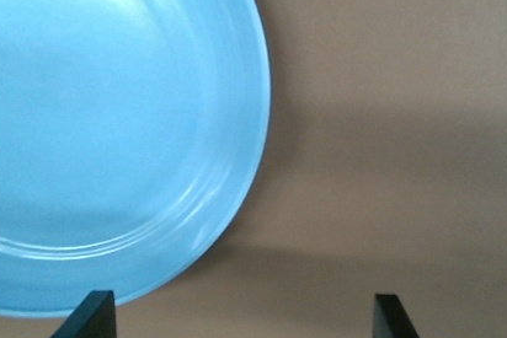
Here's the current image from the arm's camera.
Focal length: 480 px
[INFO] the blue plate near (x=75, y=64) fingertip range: 5 in
